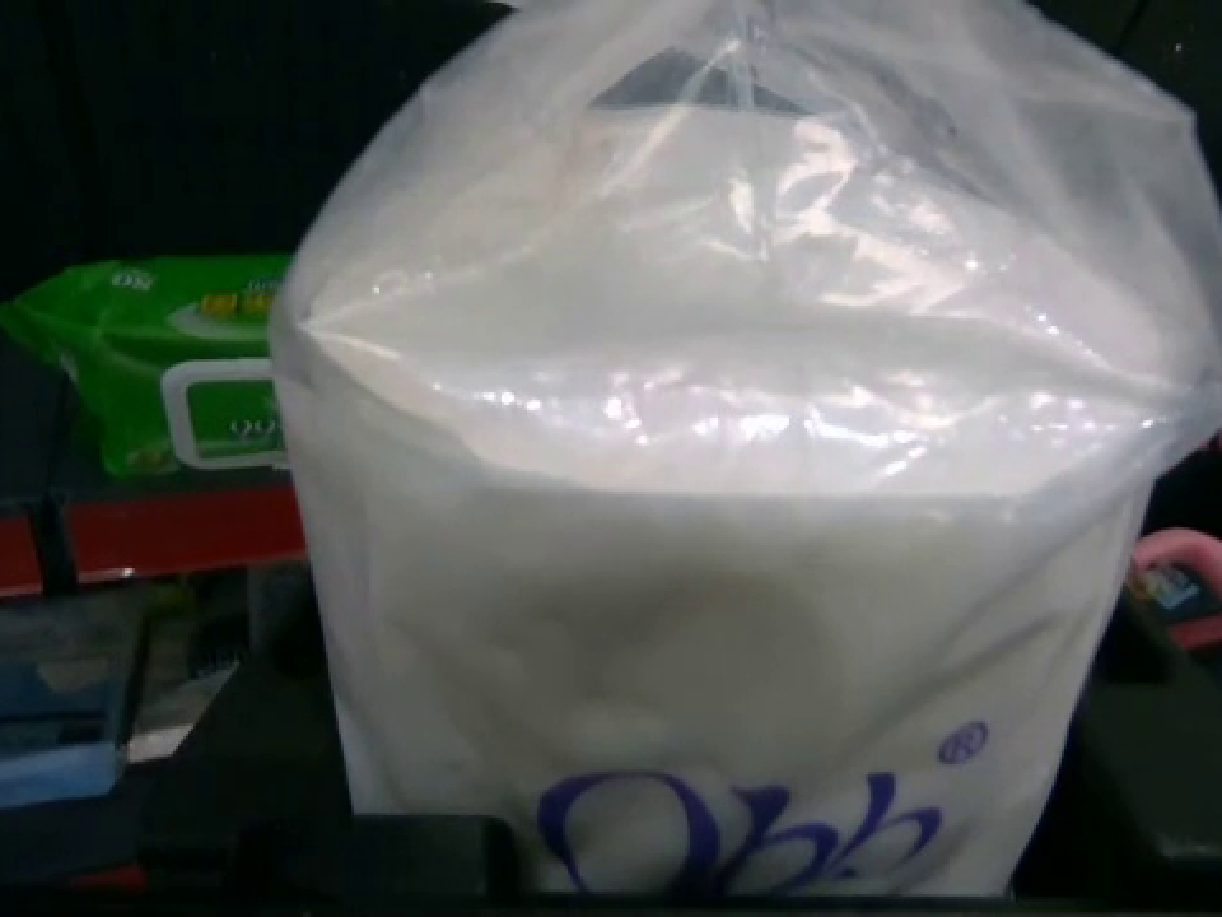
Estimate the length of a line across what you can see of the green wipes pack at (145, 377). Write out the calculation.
Real size ≈ 9.6 cm
Endpoints: (138, 262), (152, 473)
Size in pixels = sqrt((152 - 138)^2 + (473 - 262)^2) = 211 px
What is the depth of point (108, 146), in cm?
54.4
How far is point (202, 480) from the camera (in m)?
0.40
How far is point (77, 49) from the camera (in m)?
0.51
